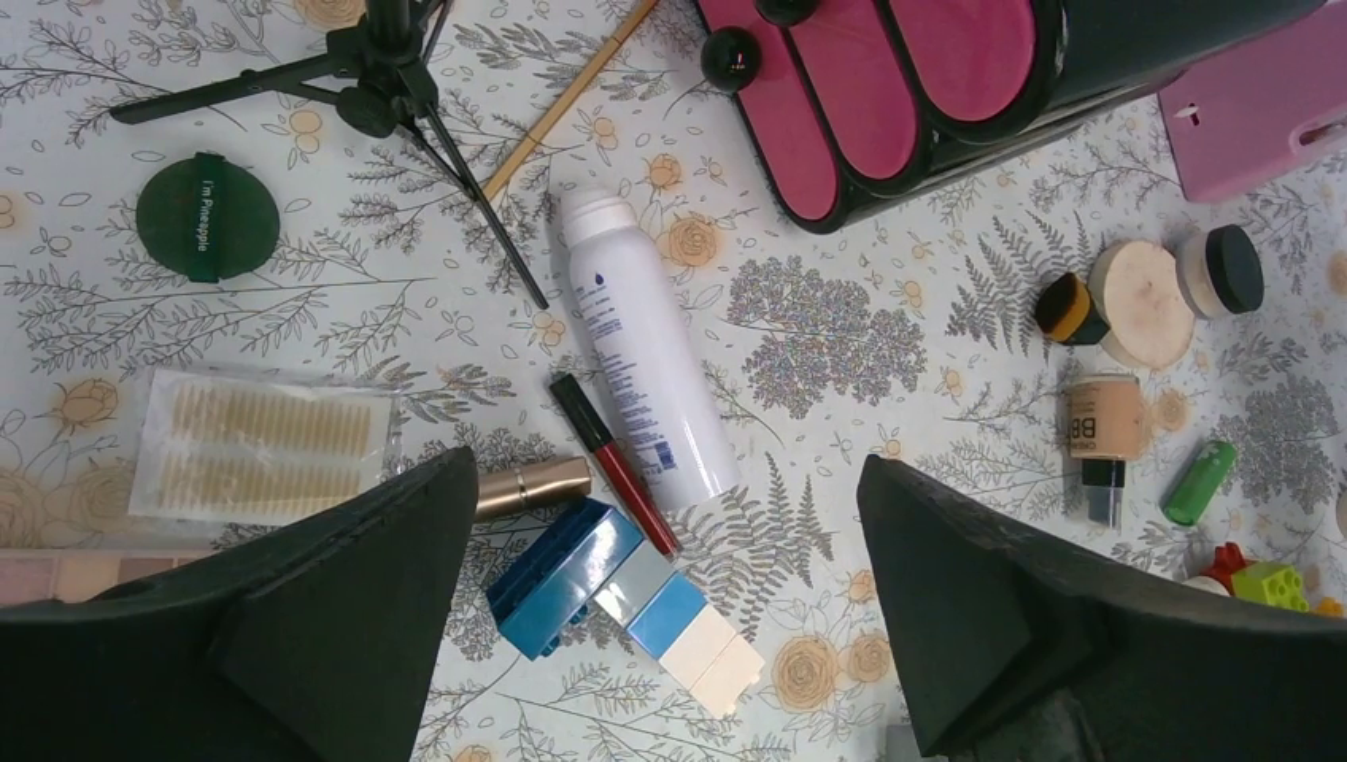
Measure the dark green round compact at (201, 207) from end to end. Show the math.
Actual size ≈ 5.2 cm
Endpoints: (178, 161), (235, 275)
Size in pixels = √((235 - 178)² + (275 - 161)²) = 127 px
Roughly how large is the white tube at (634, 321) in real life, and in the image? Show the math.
Actual size ≈ 15.2 cm
Endpoints: (585, 189), (702, 502)
Size in pixels = √((702 - 585)² + (502 - 189)²) = 334 px
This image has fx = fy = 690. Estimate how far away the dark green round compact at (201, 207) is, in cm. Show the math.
Distance from the camera = focal length × actual size / size in pixels = 690 × 5.2 / 127 = 28.3 cm
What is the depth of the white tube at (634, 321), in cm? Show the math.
Distance from the camera = focal length × actual size / size in pixels = 690 × 15.2 / 334 = 31.4 cm
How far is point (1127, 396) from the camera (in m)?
0.415
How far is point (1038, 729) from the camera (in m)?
0.079
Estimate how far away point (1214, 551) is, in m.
0.480
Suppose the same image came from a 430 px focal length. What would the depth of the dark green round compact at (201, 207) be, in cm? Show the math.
Distance from the camera = focal length × actual size / size in pixels = 430 × 5.2 / 127 = 17.6 cm
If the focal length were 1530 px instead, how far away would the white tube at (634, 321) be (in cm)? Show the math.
Distance from the camera = focal length × actual size / size in pixels = 1530 × 15.2 / 334 = 69.6 cm
